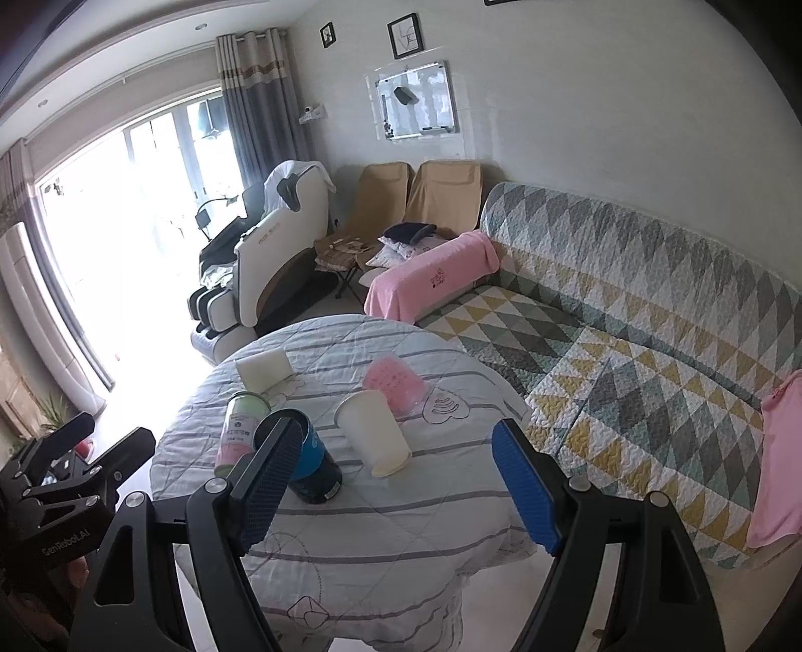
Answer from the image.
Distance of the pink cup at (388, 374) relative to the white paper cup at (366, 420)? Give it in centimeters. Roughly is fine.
8 centimeters

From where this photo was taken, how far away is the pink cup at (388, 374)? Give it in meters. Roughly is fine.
Maybe 0.41 meters.

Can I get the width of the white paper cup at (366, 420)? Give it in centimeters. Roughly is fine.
6 centimeters, roughly.

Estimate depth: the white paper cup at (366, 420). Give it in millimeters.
348 millimeters or so.

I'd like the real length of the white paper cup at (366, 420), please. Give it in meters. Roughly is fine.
Maybe 0.10 meters.

